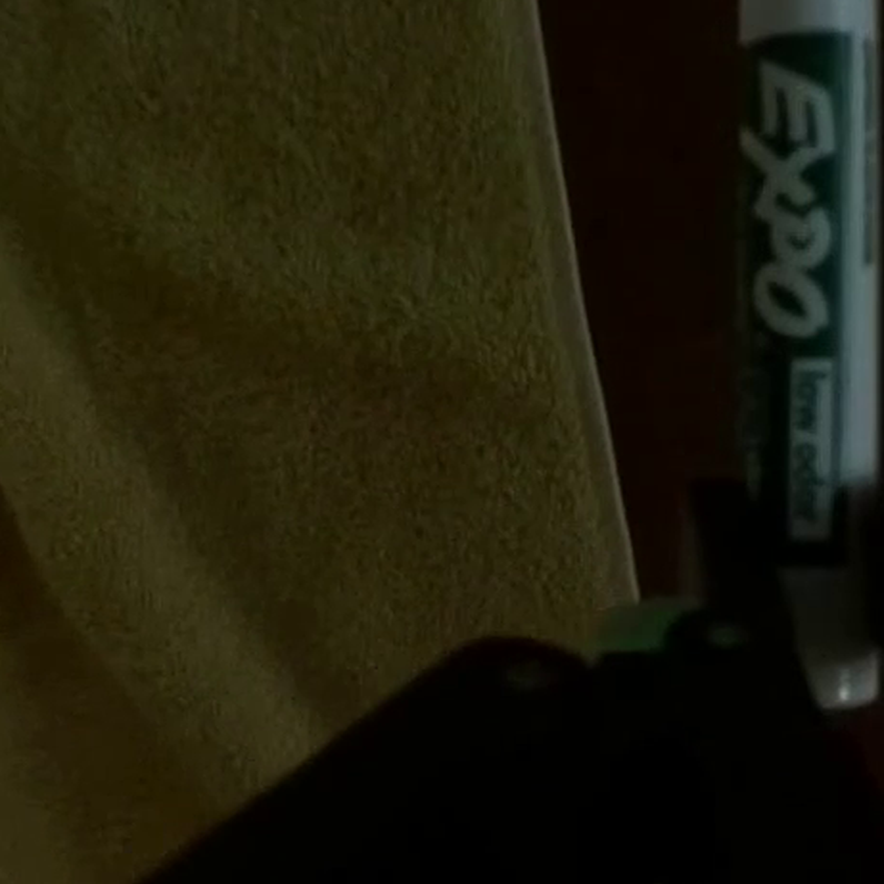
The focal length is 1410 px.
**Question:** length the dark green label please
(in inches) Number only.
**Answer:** 2.4

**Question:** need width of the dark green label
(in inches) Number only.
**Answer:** 0.5

